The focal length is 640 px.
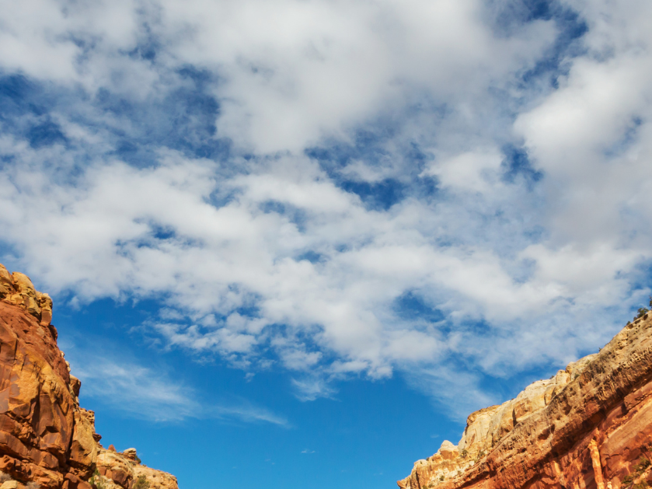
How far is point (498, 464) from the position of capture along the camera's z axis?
2199 inches

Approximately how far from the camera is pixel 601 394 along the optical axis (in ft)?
154

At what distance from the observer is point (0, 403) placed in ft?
87.0

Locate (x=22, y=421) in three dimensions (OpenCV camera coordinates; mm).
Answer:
(-12444, 7179, 27120)

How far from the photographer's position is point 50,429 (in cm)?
2918

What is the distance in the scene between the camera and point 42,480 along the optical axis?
26.8 m

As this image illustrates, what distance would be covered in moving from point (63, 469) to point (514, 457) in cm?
3777

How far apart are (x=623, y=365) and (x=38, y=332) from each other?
125 feet

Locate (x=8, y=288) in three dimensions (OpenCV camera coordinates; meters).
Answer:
(-15.83, 2.05, 32.51)

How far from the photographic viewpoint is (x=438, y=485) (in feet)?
204

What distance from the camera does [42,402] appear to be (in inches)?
1140

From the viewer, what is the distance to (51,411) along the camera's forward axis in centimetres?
2951

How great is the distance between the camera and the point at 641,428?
1661 inches

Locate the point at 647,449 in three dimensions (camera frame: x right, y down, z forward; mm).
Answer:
(20422, 12817, 41075)
